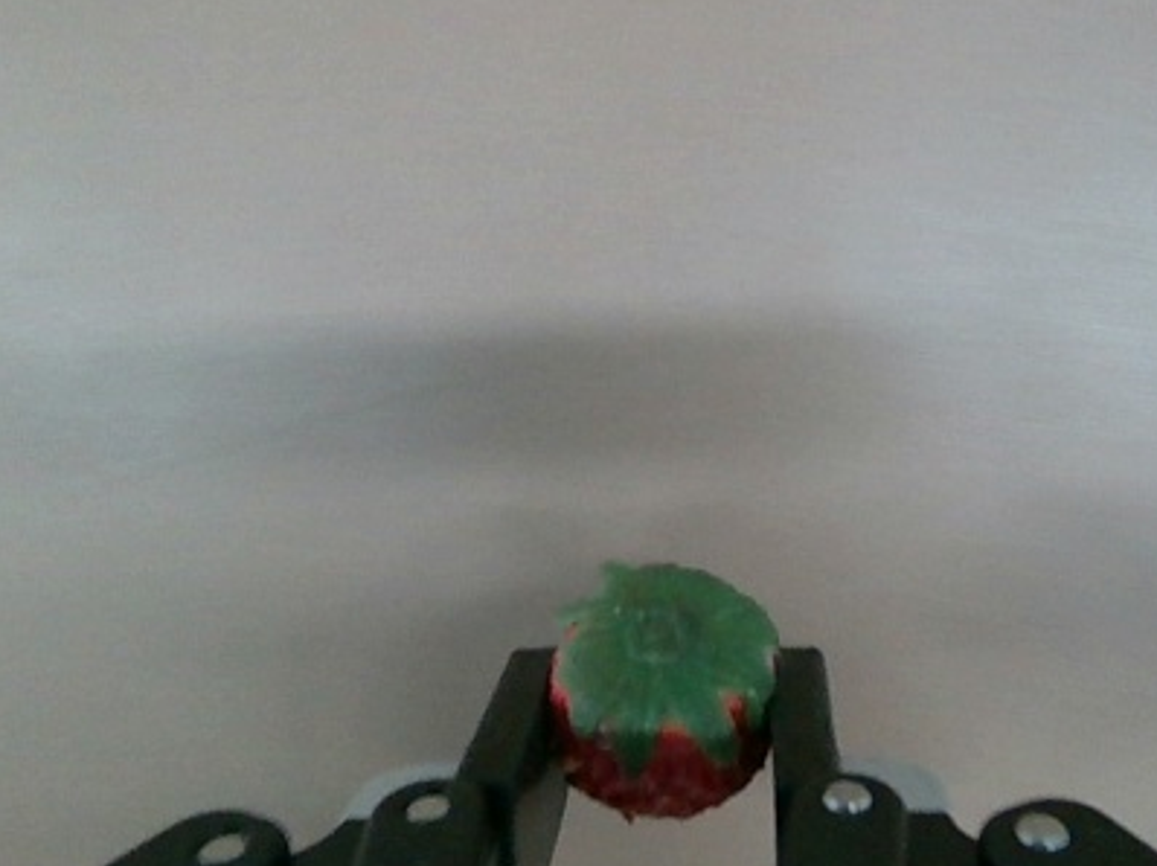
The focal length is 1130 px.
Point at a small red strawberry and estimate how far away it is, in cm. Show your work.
Location: (664, 666)
Edges: (645, 814), (677, 566)
Size in the image = √((677 − 645)² + (814 − 566)²) = 250 px
True size ≈ 3.3 cm
Depth = focal length × true size ÷ size in the image = 1130 × 3.3 ÷ 250 = 14.9 cm
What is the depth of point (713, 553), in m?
0.25
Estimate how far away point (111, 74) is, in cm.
26.6
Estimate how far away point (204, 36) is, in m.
0.26
